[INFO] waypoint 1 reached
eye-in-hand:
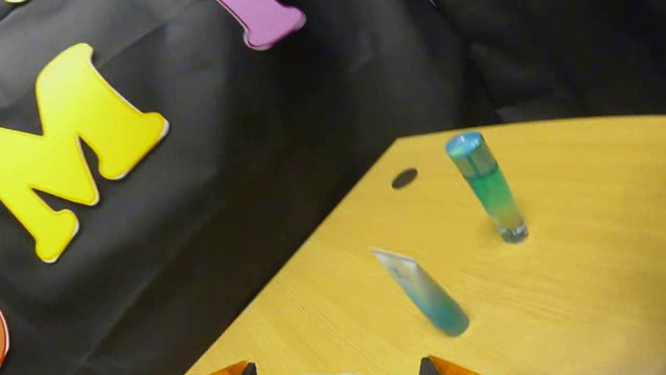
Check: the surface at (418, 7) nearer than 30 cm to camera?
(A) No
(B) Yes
A
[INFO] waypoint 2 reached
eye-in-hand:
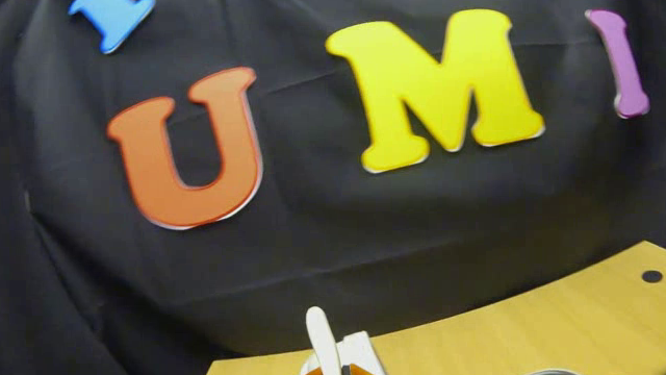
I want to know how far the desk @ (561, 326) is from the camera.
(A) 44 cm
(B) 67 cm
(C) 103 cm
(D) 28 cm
A
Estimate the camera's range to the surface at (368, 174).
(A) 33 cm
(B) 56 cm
B
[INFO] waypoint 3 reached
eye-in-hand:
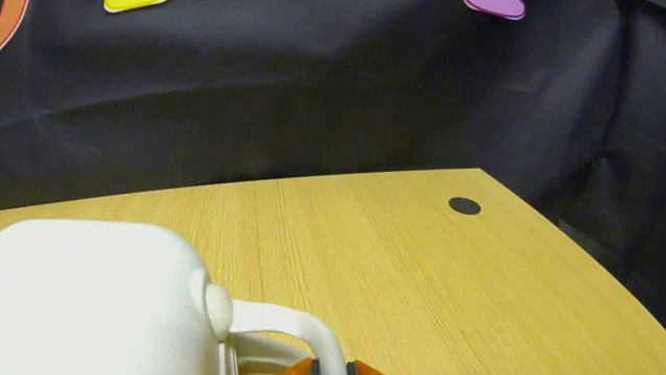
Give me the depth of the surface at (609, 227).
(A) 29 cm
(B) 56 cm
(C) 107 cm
B
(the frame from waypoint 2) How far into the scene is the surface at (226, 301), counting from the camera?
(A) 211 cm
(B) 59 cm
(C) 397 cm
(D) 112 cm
B
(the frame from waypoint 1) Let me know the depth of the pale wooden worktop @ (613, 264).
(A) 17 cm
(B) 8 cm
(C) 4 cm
A
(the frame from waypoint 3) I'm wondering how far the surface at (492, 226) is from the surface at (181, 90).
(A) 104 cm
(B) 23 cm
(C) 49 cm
C
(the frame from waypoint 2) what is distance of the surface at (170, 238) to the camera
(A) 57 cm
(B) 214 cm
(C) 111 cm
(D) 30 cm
A
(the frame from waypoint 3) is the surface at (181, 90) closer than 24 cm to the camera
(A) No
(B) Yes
A
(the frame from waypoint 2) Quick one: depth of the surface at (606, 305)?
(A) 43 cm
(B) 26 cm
A
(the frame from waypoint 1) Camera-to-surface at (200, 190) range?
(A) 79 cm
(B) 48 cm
B
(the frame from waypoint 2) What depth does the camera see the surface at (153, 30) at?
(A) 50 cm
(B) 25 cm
A
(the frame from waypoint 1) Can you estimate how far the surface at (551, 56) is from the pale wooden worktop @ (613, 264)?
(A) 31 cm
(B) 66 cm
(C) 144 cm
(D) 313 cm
B
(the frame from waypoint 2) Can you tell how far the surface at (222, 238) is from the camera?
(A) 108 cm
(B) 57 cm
B
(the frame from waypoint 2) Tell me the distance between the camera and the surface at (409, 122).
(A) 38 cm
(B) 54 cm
B
